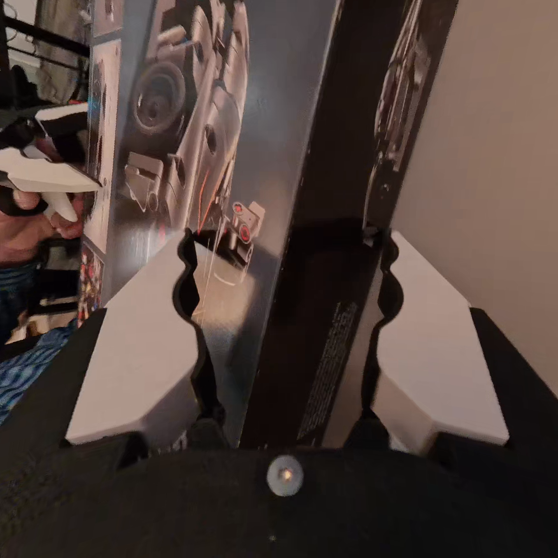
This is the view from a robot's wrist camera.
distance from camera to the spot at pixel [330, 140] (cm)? 10.0 cm
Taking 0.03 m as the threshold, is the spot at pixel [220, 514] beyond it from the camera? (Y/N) Y
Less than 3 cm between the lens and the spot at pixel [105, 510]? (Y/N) N
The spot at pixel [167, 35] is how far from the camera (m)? 0.155 m
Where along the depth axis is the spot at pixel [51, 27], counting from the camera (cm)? 370.0 cm
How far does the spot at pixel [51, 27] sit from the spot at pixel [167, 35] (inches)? 209.9 in
